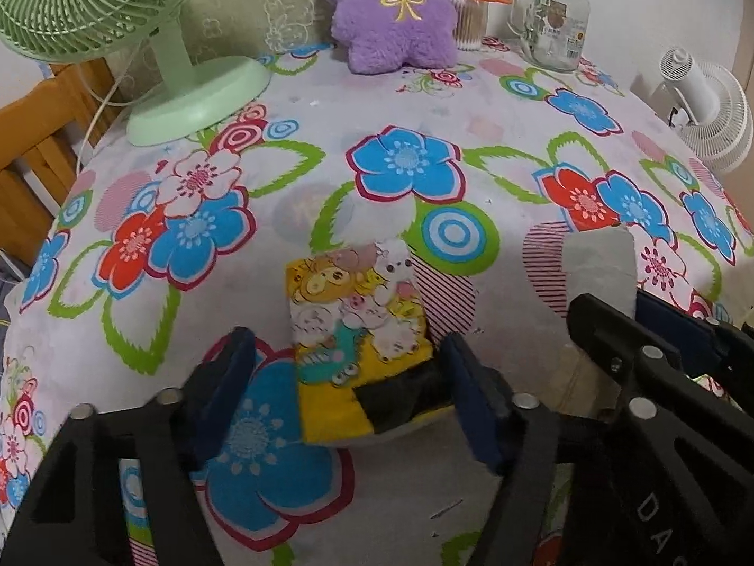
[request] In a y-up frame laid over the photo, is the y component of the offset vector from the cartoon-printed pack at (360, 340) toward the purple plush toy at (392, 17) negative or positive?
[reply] Positive
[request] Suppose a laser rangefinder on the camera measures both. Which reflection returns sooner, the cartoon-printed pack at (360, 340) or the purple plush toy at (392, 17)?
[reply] The cartoon-printed pack
